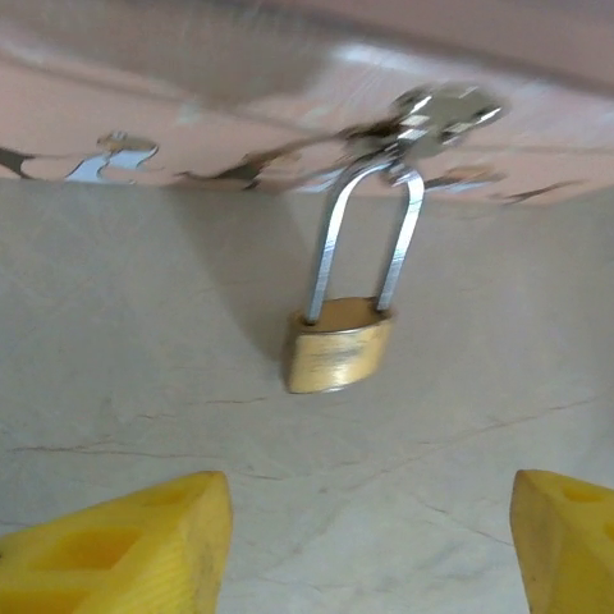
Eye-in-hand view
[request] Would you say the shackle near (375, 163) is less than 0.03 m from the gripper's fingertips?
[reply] no
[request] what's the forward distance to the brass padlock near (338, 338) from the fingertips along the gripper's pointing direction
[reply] Close to 5.0 cm.
